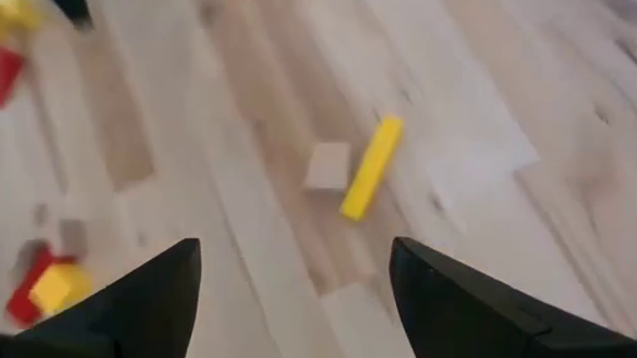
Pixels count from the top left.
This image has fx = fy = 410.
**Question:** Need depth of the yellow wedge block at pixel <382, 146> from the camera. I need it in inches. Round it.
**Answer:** It's about 11 in away.

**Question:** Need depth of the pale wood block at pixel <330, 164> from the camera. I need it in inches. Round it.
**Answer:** It's about 12 in away.

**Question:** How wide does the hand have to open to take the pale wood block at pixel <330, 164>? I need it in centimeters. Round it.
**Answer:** Maybe 3 cm.

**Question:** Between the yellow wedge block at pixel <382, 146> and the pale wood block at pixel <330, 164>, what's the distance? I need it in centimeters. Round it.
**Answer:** Just about 4 cm.

